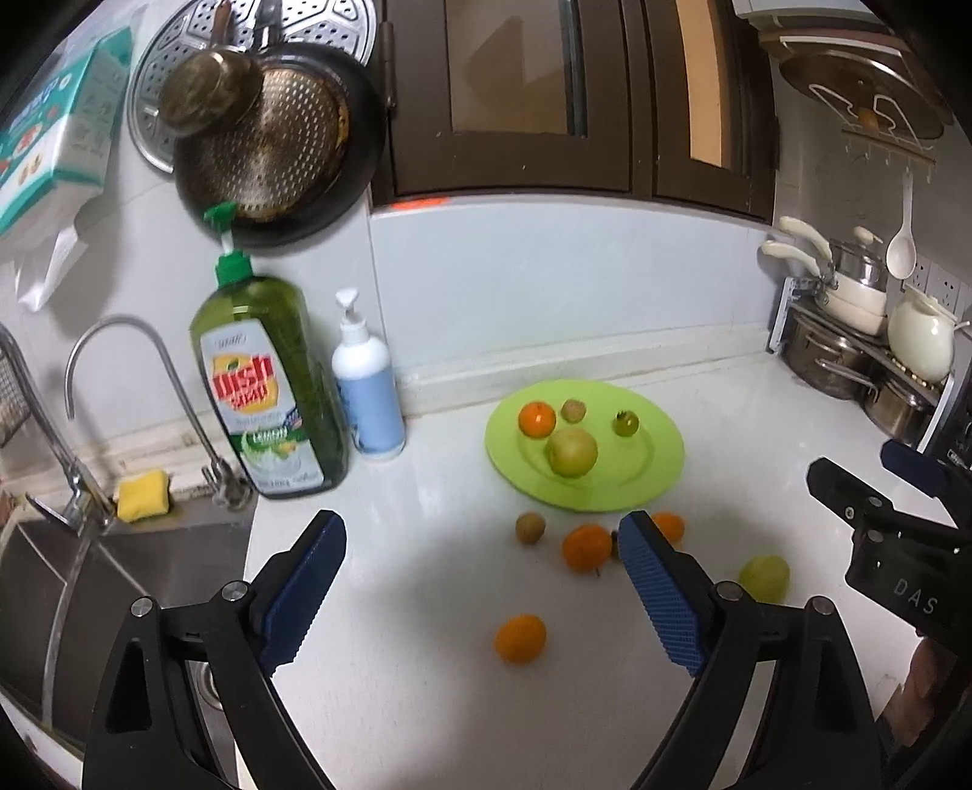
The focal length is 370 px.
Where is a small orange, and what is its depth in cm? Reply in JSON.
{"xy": [538, 418], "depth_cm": 40.8}
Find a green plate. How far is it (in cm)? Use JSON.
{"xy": [639, 467], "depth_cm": 37.2}
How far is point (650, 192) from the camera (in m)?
0.46
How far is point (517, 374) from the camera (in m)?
0.49
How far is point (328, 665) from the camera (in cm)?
21.9
